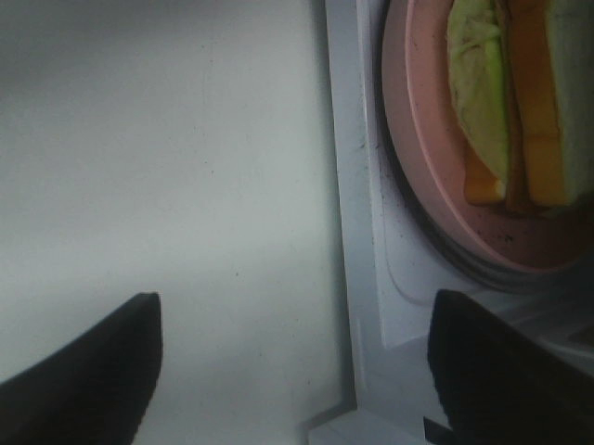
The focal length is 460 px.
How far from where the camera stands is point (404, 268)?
0.26 m

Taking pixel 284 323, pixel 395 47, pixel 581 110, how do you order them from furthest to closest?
pixel 284 323 > pixel 581 110 > pixel 395 47

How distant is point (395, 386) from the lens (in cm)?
20.9

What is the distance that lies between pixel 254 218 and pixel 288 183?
0.03 meters

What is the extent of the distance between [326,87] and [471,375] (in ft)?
0.71

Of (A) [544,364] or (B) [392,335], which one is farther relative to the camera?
(B) [392,335]

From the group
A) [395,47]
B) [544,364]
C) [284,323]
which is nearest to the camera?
[544,364]

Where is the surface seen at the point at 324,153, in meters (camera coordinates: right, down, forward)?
(0.017, -0.031, 0.284)

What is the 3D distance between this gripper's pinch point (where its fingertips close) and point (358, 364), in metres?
0.13

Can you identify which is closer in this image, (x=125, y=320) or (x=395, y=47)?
(x=125, y=320)

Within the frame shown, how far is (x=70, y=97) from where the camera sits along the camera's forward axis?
8.47 inches

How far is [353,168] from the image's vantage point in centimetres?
25.3

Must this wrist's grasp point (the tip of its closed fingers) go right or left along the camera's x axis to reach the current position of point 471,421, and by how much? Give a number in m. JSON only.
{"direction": "right", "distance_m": 0.037}

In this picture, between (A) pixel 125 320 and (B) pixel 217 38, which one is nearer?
(A) pixel 125 320

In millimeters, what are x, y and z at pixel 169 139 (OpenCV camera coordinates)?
(-65, -33, 237)

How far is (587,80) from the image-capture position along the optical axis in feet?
0.78

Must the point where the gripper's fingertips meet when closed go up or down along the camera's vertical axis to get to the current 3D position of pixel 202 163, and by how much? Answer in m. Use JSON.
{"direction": "up", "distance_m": 0.053}

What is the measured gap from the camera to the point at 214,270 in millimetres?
250

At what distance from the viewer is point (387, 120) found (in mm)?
226

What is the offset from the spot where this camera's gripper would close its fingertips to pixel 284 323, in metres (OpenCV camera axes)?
(-0.007, 0.038, 0.151)

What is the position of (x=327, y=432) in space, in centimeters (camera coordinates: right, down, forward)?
(1.6, 12.2, 25.0)

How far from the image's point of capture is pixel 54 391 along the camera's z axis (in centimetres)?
7.3

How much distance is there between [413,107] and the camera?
206mm

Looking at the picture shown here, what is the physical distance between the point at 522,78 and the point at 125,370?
0.23 meters

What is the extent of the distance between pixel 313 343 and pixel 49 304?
5.70 inches

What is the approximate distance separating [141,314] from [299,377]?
19.3cm

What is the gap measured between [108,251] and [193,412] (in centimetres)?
9.6
